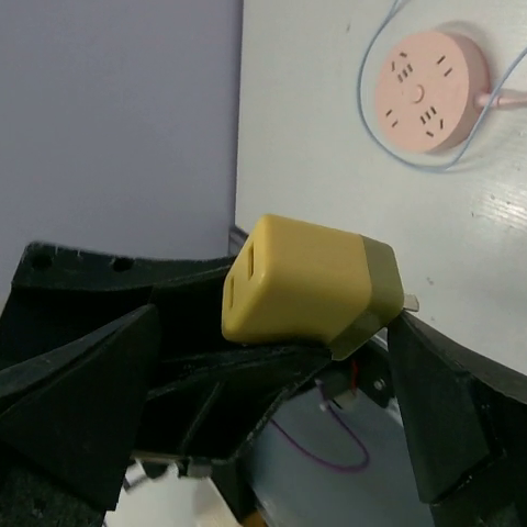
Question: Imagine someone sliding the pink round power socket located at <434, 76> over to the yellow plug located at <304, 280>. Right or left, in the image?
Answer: left

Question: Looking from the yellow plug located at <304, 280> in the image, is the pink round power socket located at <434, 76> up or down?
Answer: up

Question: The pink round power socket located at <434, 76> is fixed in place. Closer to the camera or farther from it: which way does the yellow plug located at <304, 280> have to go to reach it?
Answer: farther

